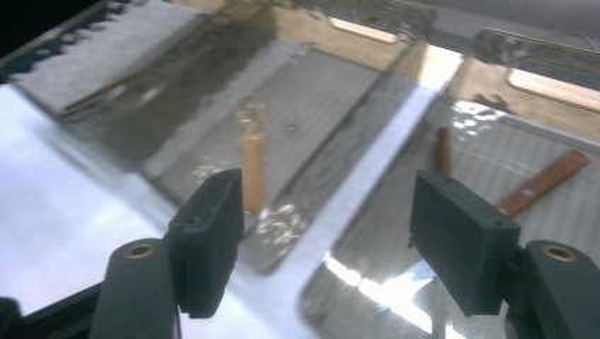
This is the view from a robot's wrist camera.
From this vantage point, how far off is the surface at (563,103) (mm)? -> 253 millimeters
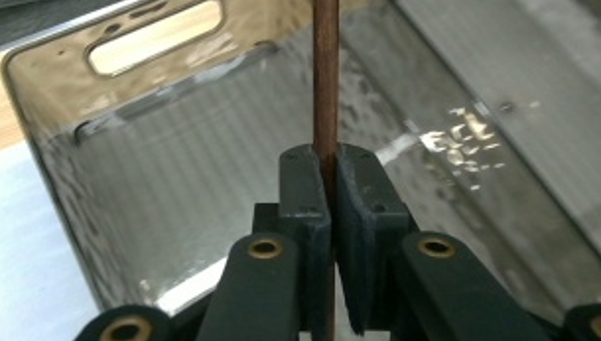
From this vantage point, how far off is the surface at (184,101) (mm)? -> 279 millimeters
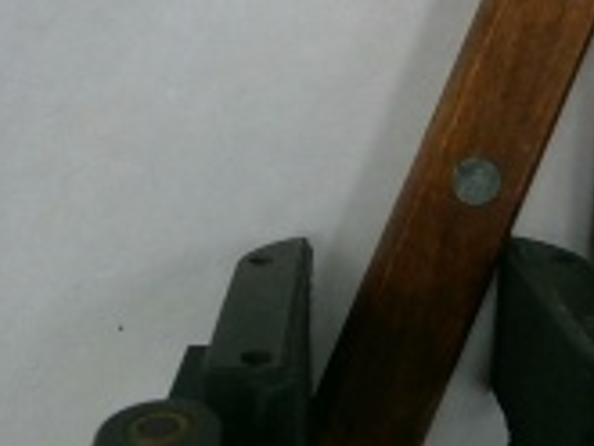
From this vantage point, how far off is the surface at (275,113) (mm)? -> 106 millimeters
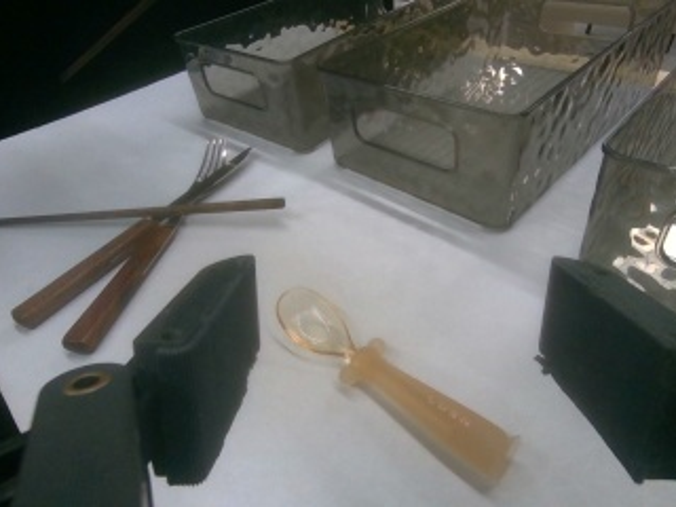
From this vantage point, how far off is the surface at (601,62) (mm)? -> 273 millimeters
